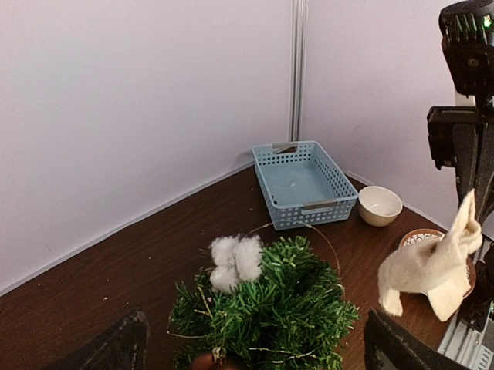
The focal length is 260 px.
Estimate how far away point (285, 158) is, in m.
0.80
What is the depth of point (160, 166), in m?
0.65
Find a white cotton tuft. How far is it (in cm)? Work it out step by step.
Pixel: (249, 250)
Opposite edges: (235, 259), (261, 259)
Apparent size = 261 - 235 = 26 px
True size ≈ 2.5 cm
Distance from the camera = focal length * true size / apparent size = 260 * 2.5 / 26 = 25.0 cm
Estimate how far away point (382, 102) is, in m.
0.65
